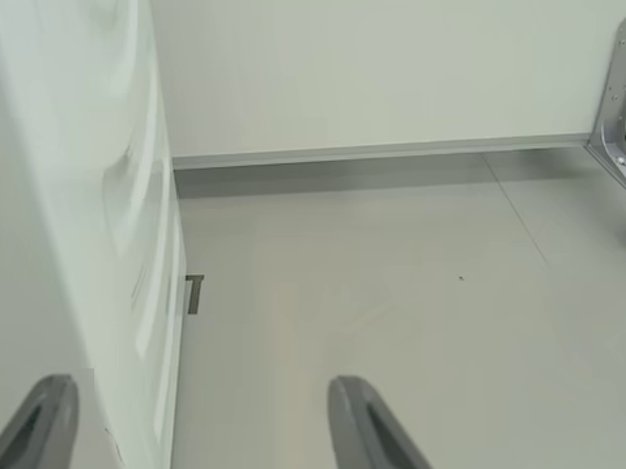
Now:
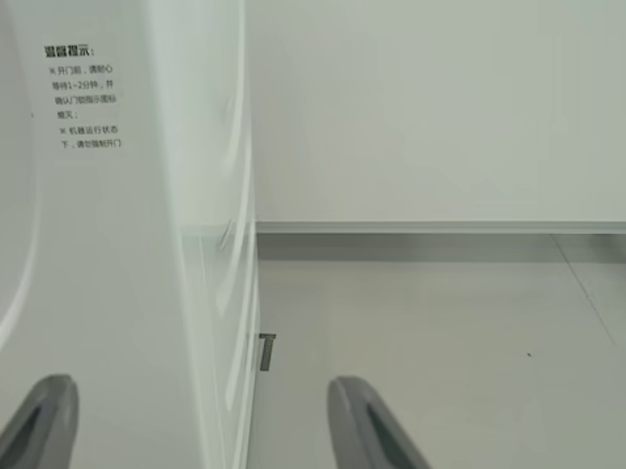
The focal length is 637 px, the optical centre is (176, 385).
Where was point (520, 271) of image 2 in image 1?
[450, 193]
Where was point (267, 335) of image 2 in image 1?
[194, 276]
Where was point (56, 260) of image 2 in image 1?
out of view
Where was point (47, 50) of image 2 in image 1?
out of view
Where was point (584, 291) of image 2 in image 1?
[514, 210]
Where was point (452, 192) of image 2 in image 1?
[376, 113]
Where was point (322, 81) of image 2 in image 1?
out of view
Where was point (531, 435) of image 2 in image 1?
[464, 361]
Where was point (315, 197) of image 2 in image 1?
[235, 127]
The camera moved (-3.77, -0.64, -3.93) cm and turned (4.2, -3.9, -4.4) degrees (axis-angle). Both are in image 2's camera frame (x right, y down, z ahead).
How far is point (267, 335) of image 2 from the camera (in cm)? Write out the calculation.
Match in image 1: (194, 276)
Lens distortion: small
Corrected for the turn = (194, 276) rotated by (-4.2, 3.9, 4.4) degrees = (244, 326)
Parallax in x = 244 - 267 = -23 px
Pixels from centre = 244 - 176 = 68 px
Depth = (focal length * move right - pixels from centre * move ahead) / parallax = (637 * (-3.77) - 68 * (-3.93)) / (-23) = (-2401.49 - (-267.24)) / (-23) = -2134.25 / (-23) = 92.8 cm
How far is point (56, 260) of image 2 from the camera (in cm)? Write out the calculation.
Match in image 1: out of view, so can't triangulate
Estimated depth: about 34.4 cm
